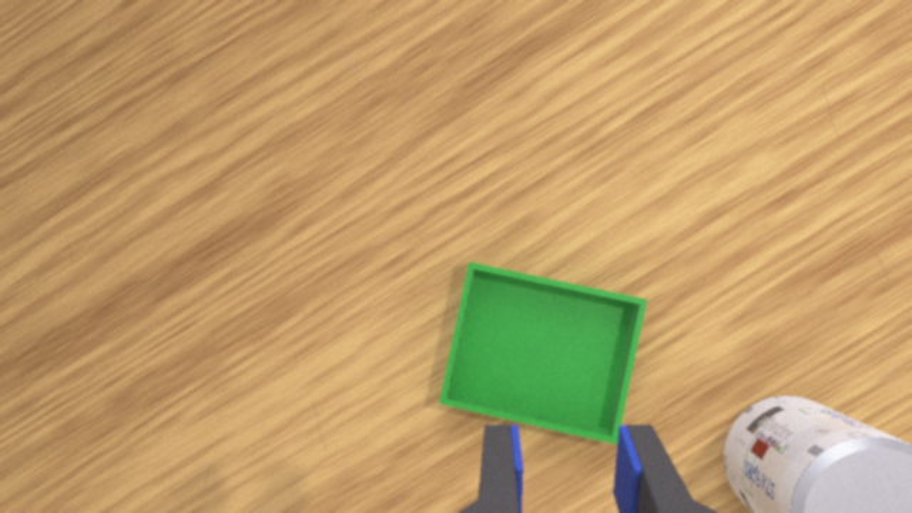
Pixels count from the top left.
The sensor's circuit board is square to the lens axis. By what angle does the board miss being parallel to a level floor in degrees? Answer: 5
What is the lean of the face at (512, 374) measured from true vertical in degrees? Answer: 90
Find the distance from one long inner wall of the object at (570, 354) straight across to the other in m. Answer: 0.079
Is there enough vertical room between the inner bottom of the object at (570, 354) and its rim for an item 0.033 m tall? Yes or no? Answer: no
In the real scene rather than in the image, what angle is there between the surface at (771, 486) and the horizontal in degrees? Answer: 90
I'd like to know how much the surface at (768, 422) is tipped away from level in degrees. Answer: 90
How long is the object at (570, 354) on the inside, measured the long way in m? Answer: 0.099
